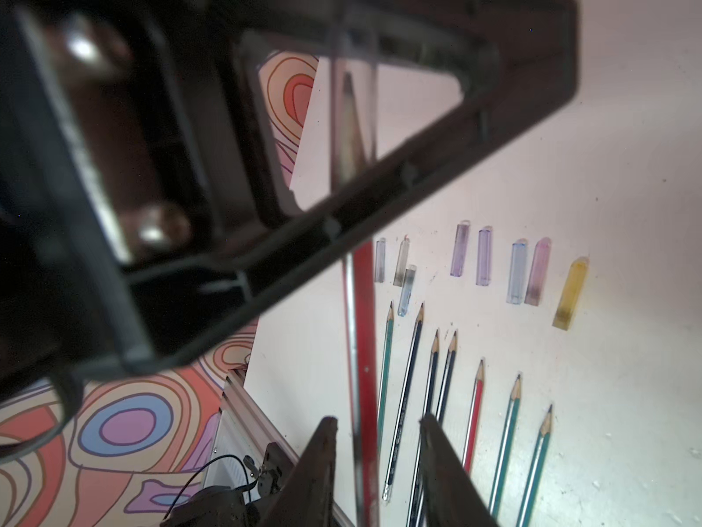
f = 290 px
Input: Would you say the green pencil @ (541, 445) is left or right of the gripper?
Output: Right.
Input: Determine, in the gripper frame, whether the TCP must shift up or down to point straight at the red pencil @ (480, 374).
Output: Down.
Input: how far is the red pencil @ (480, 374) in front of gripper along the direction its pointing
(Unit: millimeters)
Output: ~128 millimeters.
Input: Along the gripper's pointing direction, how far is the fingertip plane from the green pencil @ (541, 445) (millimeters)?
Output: ~76 millimeters.
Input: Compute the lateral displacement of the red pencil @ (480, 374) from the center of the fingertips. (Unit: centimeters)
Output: Right 8.5 centimeters.
